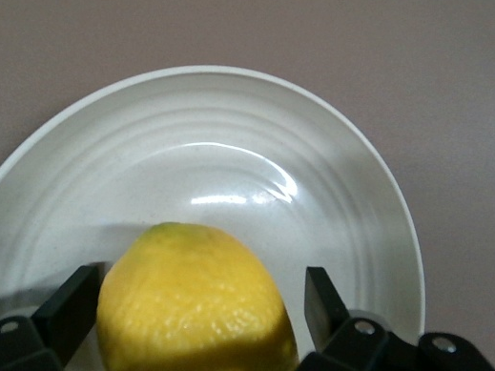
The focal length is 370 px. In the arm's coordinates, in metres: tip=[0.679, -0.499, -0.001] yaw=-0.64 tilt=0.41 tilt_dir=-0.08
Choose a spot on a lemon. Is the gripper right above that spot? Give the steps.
Lemon: pixel (195, 299)
Going straight down, the gripper lands at: (202, 286)
Error right in the picture ≈ -0.020 m
Error up in the picture ≈ 0.011 m, after correcting for the viewing angle (in raw pixels, the point is below the landing spot)
Picture right, in the arm's axes = (cos(yaw), sin(yaw)) = (cos(-0.64), sin(-0.64)) = (0.802, -0.597)
Picture up, in the arm's axes = (-sin(yaw), cos(yaw)) = (0.597, 0.802)
Move = error right × picture right + error up × picture up = -0.020 × (0.802, -0.597) + 0.011 × (0.597, 0.802) = (-0.009, 0.021) m
New position = tip + move = (0.679, -0.499) + (-0.009, 0.021) = (0.670, -0.478) m
Length of the move = √((-0.009)² + 0.021²) = 0.023 m
Lined up (within 0.02 m)? 0.023 ≥ 0.02, so no
